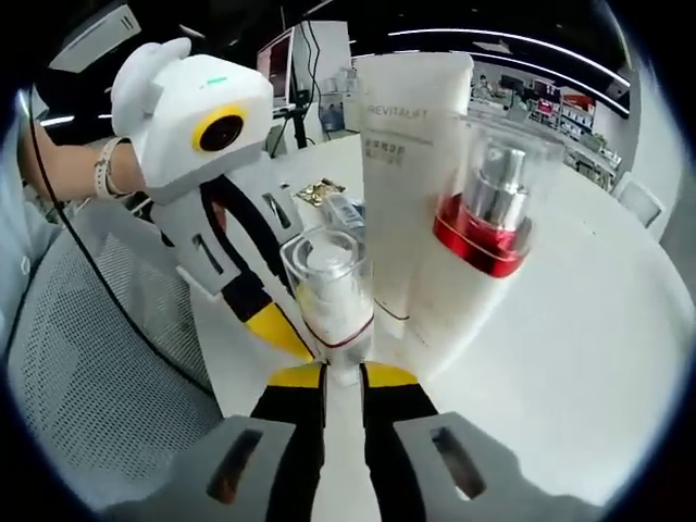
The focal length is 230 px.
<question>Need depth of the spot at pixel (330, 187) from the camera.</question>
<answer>37.8 centimetres.</answer>
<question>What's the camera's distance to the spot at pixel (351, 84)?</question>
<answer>289.5 centimetres.</answer>
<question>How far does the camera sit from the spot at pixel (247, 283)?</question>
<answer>11.8 centimetres.</answer>
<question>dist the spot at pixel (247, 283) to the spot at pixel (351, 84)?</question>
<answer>399.2 centimetres.</answer>
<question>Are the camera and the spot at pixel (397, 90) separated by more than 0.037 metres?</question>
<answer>Yes.</answer>
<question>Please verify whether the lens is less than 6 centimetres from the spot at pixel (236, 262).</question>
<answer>No.</answer>
